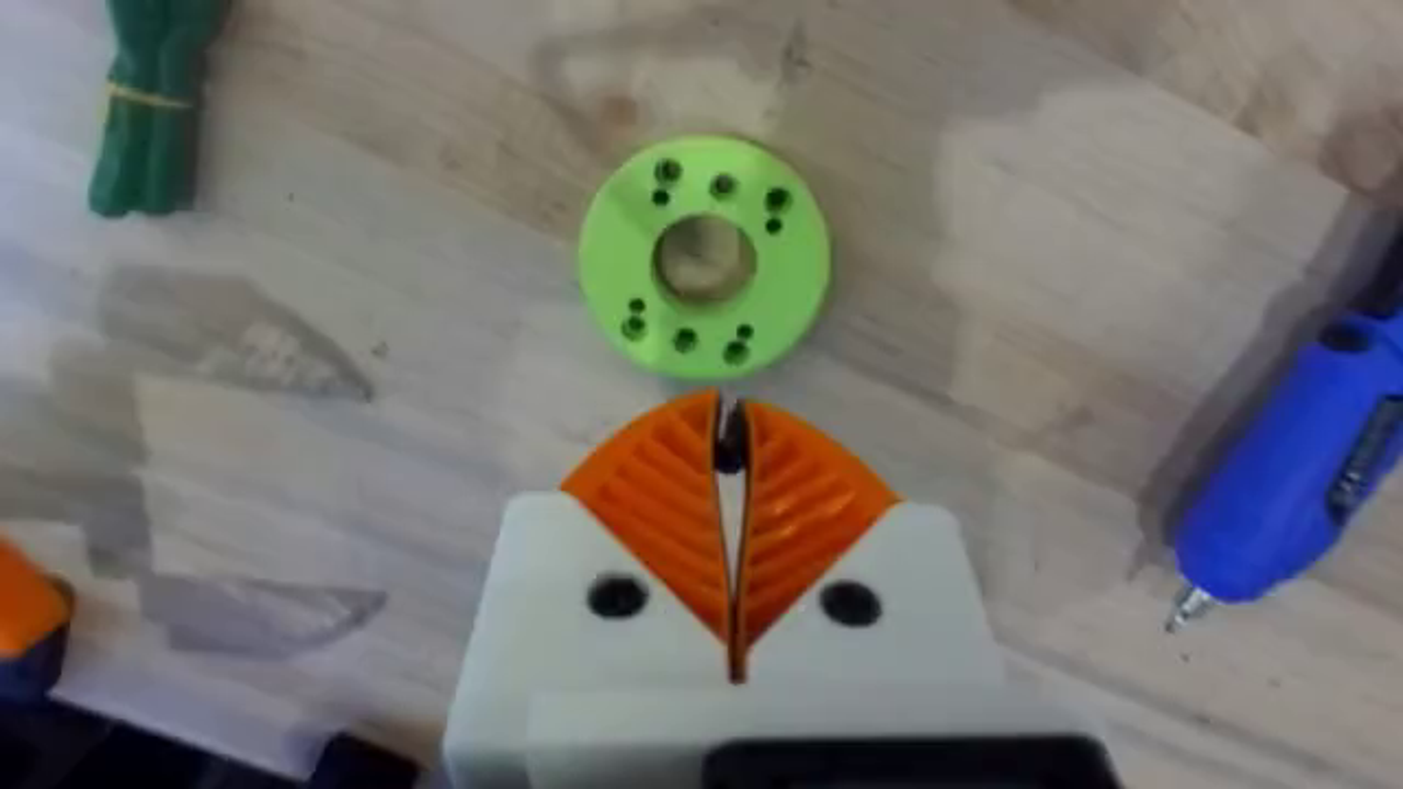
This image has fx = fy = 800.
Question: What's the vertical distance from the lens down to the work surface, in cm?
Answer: 29.7 centimeters

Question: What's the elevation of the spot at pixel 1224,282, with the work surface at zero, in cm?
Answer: 0.0 centimeters

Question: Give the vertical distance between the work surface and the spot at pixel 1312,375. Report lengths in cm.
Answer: 2.2 centimeters

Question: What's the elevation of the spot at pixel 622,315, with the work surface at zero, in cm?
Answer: 1.9 centimeters

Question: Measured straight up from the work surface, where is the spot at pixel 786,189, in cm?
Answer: 1.8 centimeters

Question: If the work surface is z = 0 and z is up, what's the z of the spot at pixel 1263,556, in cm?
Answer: 4.1 centimeters

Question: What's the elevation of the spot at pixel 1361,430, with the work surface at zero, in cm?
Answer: 3.8 centimeters

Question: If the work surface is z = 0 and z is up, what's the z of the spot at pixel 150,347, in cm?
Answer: 0.0 centimeters

